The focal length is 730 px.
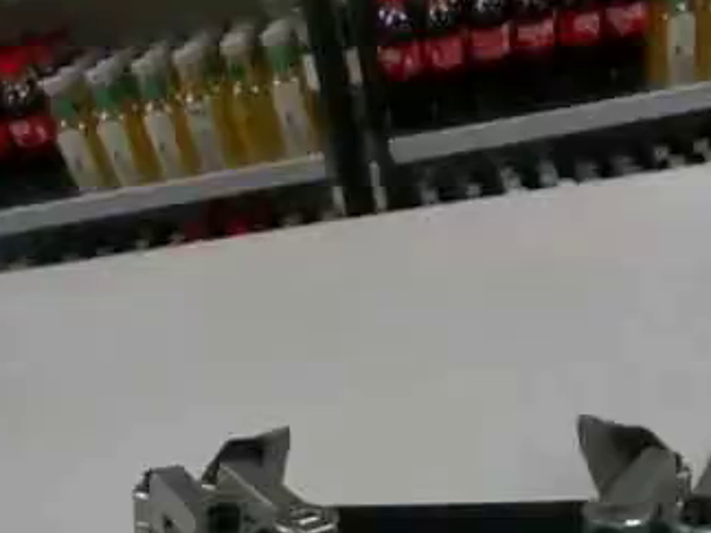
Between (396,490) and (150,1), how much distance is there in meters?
1.290

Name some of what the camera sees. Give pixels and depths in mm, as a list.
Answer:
- bench [589, 312]: 457 mm

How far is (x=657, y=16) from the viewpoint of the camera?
1101 mm

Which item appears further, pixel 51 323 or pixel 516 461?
pixel 51 323

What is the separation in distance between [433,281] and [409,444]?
18.8cm

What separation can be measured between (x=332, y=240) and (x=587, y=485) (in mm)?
381

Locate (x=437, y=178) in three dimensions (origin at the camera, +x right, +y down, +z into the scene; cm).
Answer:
(16.0, -16.7, 139.2)

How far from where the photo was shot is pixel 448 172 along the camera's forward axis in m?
1.394

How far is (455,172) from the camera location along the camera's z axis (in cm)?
139.2

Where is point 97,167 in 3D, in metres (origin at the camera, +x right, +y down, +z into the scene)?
(-0.424, -0.162, 1.252)

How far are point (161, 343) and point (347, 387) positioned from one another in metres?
0.175

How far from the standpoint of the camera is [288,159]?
121.3cm

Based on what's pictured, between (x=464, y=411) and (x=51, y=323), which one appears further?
(x=51, y=323)

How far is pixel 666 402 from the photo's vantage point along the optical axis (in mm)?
361

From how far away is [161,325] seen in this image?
57.5 centimetres

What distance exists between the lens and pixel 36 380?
0.534 m

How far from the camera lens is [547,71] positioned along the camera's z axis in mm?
1153
